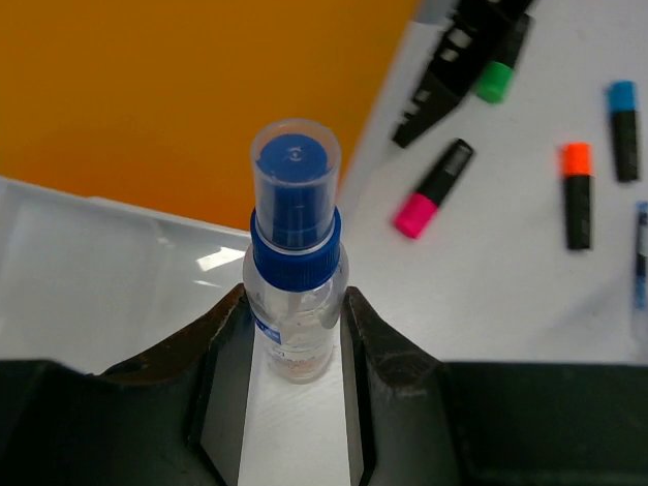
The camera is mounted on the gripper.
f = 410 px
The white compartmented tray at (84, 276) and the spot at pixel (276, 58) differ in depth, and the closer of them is the spot at pixel (276, 58).
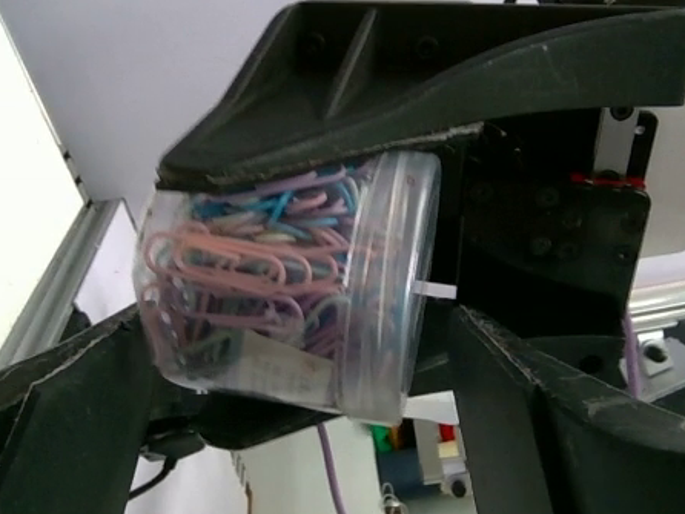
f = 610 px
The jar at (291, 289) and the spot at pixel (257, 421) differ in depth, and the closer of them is the jar at (291, 289).
